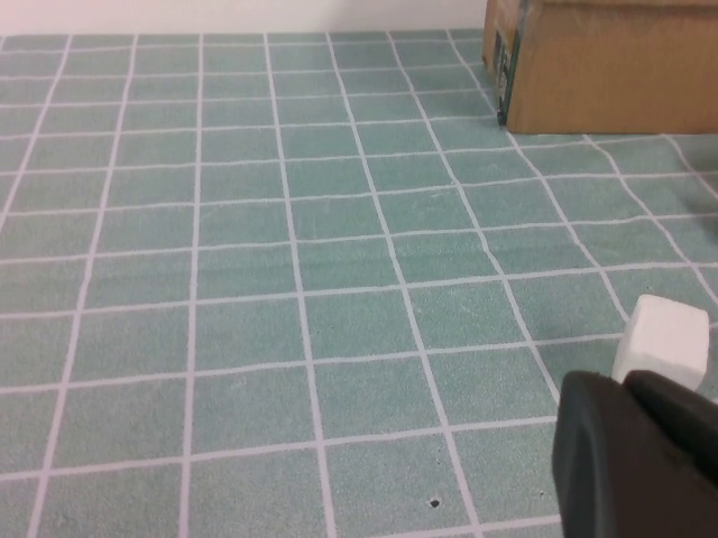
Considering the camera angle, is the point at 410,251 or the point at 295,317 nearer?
the point at 295,317

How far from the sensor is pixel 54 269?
328 millimetres

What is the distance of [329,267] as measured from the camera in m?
0.334

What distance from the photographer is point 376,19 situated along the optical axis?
1.828 feet

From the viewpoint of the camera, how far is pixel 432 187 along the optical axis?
1.277 feet

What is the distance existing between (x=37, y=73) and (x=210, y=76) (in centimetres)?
12.1

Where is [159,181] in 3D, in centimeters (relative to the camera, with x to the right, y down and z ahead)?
(-11.1, -5.9, 38.8)

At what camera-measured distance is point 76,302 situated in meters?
0.312

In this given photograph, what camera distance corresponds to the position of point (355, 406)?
0.887ft

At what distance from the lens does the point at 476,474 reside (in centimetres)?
24.9

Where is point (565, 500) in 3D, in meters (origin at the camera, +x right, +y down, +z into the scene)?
(0.033, 0.034, 0.107)

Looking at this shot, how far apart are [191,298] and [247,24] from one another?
1.045 ft

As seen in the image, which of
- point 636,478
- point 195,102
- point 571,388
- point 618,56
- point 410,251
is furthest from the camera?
point 195,102

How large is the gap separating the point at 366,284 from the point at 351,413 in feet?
0.252

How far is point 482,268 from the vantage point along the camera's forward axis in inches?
13.24

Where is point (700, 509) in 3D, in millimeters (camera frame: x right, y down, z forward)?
(35, 23, 69)

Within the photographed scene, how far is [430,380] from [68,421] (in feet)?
0.466

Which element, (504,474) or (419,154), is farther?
(419,154)

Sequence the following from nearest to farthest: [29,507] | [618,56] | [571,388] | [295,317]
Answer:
[571,388] < [29,507] < [295,317] < [618,56]

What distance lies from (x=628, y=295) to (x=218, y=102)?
291 mm

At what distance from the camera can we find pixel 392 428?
0.862ft

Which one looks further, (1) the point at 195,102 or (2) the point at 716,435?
(1) the point at 195,102

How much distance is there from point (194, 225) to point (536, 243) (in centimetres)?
17.8
